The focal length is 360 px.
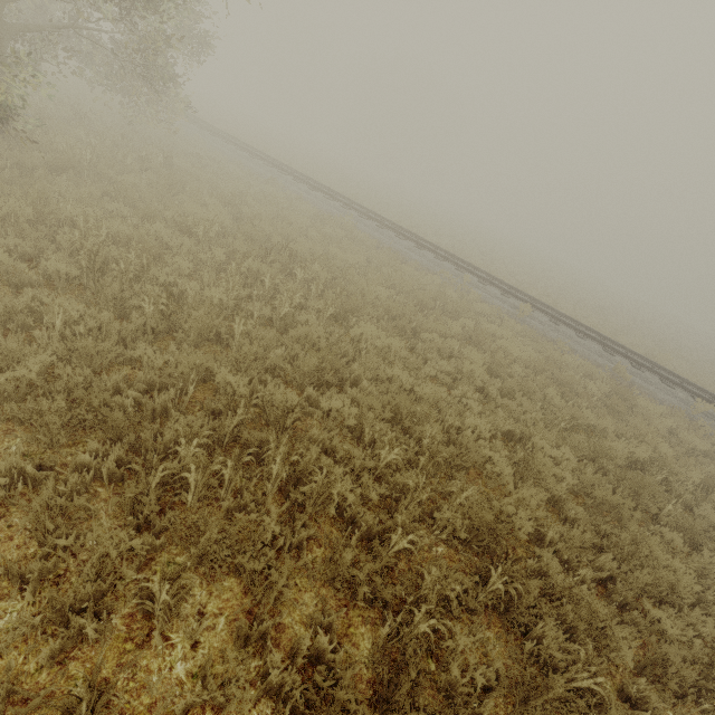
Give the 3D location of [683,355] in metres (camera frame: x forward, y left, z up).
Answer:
(22.58, -20.57, 0.11)

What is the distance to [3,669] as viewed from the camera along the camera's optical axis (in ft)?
7.45

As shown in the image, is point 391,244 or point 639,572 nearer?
point 639,572

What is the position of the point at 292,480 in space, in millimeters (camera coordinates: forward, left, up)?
(4059, 742, -1401)

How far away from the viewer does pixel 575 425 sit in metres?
8.02

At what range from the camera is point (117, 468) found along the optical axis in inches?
141

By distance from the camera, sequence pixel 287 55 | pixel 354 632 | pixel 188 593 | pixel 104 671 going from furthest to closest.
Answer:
pixel 287 55 → pixel 354 632 → pixel 188 593 → pixel 104 671

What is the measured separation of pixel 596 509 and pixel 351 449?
435 centimetres

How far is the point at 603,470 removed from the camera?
6.98m

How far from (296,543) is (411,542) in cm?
131

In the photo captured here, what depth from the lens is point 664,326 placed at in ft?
105

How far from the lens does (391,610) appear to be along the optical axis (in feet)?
11.4

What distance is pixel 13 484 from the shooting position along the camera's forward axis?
9.51 ft

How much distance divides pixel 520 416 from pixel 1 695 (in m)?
7.43

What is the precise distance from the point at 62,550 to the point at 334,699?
2323 mm

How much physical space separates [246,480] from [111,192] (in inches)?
326

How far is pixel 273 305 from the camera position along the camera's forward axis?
706 centimetres

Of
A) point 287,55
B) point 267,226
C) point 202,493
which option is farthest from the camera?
point 287,55

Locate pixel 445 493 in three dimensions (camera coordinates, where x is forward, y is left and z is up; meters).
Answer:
(4.91, -1.20, -1.86)

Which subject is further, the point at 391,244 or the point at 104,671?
the point at 391,244

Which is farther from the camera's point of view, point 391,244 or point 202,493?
point 391,244

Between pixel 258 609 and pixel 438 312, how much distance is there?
356 inches
